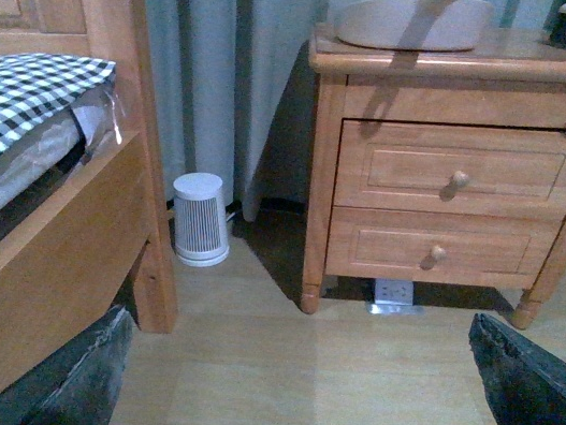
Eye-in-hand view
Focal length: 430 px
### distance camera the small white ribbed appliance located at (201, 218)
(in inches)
35.8 in

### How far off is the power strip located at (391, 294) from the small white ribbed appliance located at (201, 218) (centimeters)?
43.2 cm

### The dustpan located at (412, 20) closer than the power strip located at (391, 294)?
yep

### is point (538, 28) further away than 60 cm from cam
yep

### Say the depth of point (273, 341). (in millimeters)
797 mm

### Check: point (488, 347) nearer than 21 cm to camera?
yep

